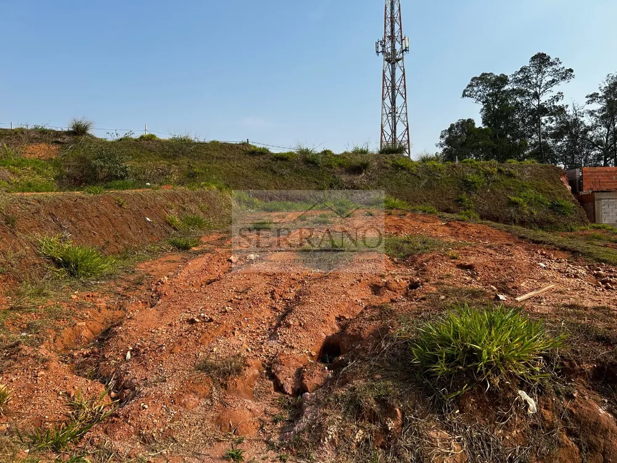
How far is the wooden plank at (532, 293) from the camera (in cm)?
358.2
